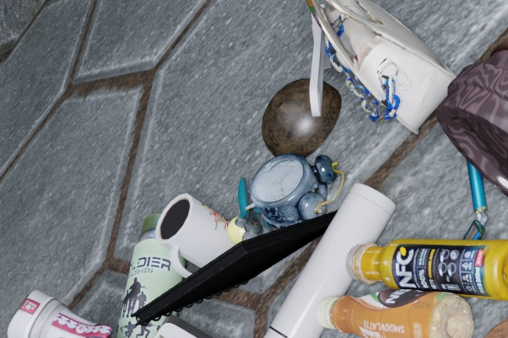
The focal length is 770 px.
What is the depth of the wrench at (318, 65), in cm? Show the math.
Opposite edges: (316, 19), (313, 117)
True size parallel to the image plane: about 12.3 cm
Apparent size = sqrt((316 - 313)^2 + (117 - 19)^2) = 98 px
Distance from the camera = focal length * true size / apparent size = 770 * 12.3 / 98 = 96.6 cm
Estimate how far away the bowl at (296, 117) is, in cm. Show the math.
Opposite edges: (262, 117), (338, 117)
True size parallel to the image plane: about 10.1 cm
Apparent size = 338 - 262 = 76 px
Distance from the camera = focal length * true size / apparent size = 770 * 10.1 / 76 = 102.3 cm
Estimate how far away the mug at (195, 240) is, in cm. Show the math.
Opposite edges: (171, 201), (211, 260)
True size parallel to the image plane: about 9.5 cm
Apparent size = sqrt((211 - 171)^2 + (260 - 201)^2) = 71 px
Distance from the camera = focal length * true size / apparent size = 770 * 9.5 / 71 = 103.0 cm
